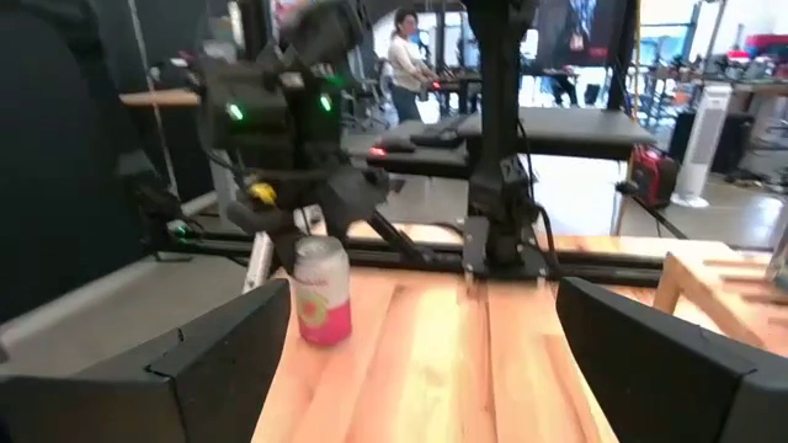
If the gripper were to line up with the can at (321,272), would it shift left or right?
left
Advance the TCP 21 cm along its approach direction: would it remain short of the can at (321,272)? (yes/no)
yes
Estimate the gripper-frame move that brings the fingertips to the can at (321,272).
left by 8.6 cm, down by 14.7 cm and forward by 29.4 cm
